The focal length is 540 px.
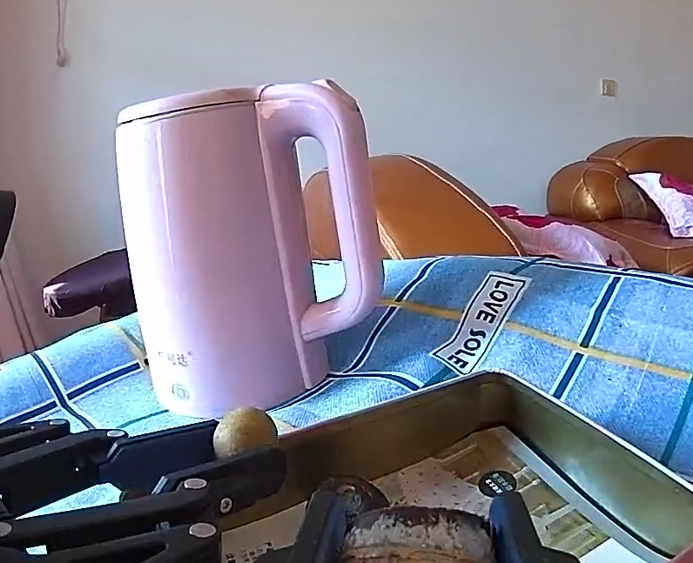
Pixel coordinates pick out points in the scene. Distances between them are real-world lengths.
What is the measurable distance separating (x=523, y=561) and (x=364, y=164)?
10.53 inches

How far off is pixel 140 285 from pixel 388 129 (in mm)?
2028

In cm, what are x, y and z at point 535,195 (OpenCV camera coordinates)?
(88.4, -43.1, 241.8)

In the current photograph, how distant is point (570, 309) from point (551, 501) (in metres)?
0.161

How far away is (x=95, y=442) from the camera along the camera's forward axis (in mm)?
170

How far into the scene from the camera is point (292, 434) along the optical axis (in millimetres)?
233

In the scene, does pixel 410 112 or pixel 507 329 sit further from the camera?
pixel 410 112

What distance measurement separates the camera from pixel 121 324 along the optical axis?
0.462 meters

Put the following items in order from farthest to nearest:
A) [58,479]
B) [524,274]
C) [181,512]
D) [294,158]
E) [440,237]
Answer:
1. [440,237]
2. [524,274]
3. [294,158]
4. [58,479]
5. [181,512]

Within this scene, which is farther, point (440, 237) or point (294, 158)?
point (440, 237)

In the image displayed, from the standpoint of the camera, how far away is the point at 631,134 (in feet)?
7.910

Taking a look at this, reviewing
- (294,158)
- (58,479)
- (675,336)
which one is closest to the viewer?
(58,479)

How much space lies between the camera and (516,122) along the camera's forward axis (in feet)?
7.627

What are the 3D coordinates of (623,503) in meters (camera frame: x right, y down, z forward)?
(0.120, 0.094, 0.194)

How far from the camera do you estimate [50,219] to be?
2074mm

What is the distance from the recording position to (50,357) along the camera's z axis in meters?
0.408

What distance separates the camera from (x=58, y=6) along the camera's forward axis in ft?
6.113

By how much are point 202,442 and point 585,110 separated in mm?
2638

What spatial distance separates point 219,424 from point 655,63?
2980 mm

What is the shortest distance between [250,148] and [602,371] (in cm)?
25.7

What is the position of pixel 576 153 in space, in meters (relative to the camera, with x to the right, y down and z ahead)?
(1.097, -0.660, 2.400)

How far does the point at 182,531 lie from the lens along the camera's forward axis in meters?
0.119
